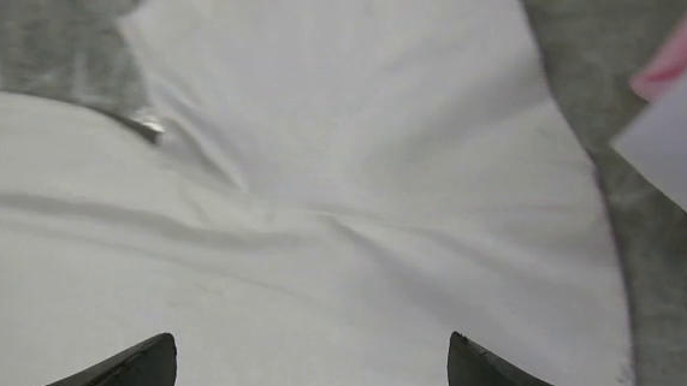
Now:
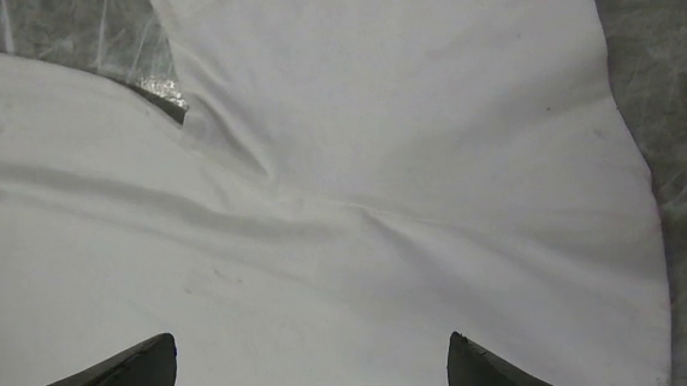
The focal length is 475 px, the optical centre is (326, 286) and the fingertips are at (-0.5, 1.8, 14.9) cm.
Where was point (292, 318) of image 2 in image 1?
[273, 325]
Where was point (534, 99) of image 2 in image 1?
[482, 103]
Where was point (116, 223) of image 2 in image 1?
[100, 243]
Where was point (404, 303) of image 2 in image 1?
[379, 305]
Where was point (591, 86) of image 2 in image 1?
[532, 89]
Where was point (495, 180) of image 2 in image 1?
[453, 182]
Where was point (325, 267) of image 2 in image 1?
[300, 275]
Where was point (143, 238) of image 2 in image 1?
[127, 257]
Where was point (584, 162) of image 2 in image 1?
[532, 161]
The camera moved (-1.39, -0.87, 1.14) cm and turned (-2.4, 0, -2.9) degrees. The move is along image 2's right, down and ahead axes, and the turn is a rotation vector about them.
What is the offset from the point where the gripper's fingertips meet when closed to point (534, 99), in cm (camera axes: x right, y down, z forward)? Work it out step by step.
Same point in image 1: (482, 103)
Lens distortion: small
With the camera's turn undone = (482, 103) rotated by (2.4, 0, 2.9) degrees = (494, 88)
Shift in x = 494 - 534 = -40 px
Pixels from centre = 494 - 326 = 168 px
Depth = (focal length · move right - pixels from centre · move ahead) / shift = (475 · (-1.39) - 168 · 1.14) / (-40) = (-660.25 - 191.52) / (-40) = -851.77 / (-40) = 21.3 cm
Right of the camera ≈ 9.5 cm
Down from the camera ≈ -8.5 cm
Offset = (right, down, depth) - fingertips = (9.5, -8.5, 21.3) - (-0.5, 1.8, 14.9) = (10.0, -10.3, 6.4) cm
Would closing now pinch that exact spot? no
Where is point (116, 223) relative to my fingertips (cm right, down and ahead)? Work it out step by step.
Same point in image 1: (100, 243)
Lens distortion: small
With the camera's turn undone = (100, 243) rotated by (2.4, 0, 2.9) degrees = (102, 211)
Shift in x = 102 - 116 = -14 px
Pixels from centre = 102 - 326 = -224 px
Depth = (focal length · move right - pixels from centre · move ahead) / shift = (475 · (-1.39) - (-224) · 1.14) / (-14) = (-660.25 - (-255.36)) / (-14) = -404.89 / (-14) = 28.9 cm
Right of the camera = (x - centre x) · depth / focal length = (116 - 326) · 28.9 / 475 = -12.8 cm
Down from the camera = (y - centre y) · depth / focal length = (223 - 286) · 28.9 / 475 = -3.8 cm
Offset = (right, down, depth) - fingertips = (-12.8, -3.8, 28.9) - (-0.5, 1.8, 14.9) = (-12.3, -5.6, 14.0) cm
Would closing now pinch that exact spot? no
